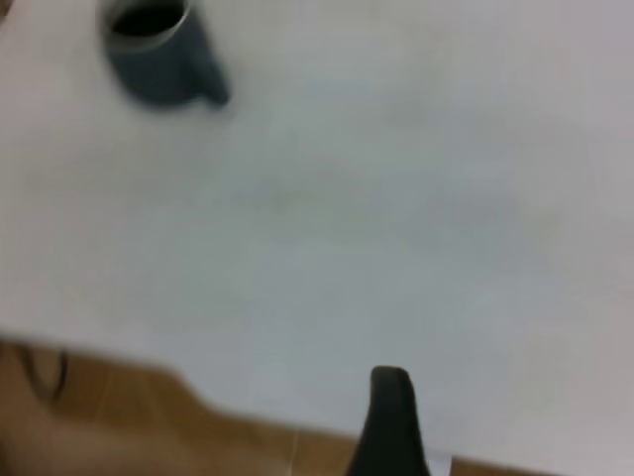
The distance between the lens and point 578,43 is 59.6 cm.
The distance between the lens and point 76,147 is 55.8 cm.
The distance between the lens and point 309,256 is 51.7 cm.
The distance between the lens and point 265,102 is 57.5 cm.
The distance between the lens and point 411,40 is 60.0 cm.
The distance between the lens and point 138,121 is 56.8 cm.
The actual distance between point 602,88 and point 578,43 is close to 5.5 cm.
